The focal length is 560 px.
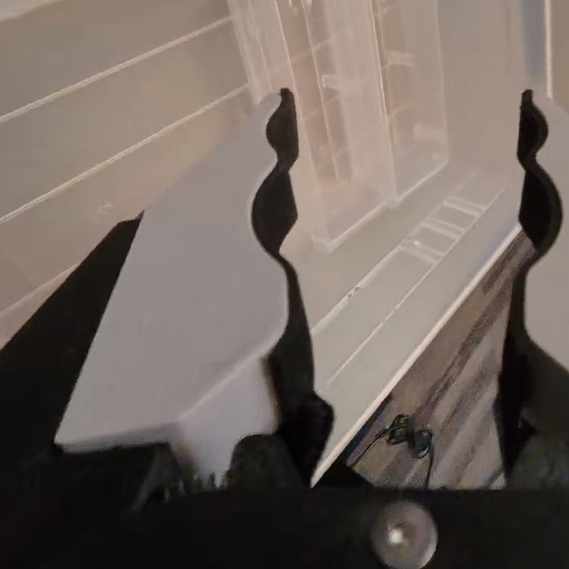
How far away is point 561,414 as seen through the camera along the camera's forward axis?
0.070 m

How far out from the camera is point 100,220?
10.45 inches

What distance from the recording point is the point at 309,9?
0.921 feet

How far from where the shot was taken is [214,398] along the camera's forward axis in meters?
0.073

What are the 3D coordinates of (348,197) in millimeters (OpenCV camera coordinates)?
(40, -53, 329)

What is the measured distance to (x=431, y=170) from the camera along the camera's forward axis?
13.72 inches

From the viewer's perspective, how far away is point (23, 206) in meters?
0.244

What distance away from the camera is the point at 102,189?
0.852 ft

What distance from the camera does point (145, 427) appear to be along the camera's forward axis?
72mm

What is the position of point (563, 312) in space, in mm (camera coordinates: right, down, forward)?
(38, 4, 72)

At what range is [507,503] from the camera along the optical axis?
2.16 inches
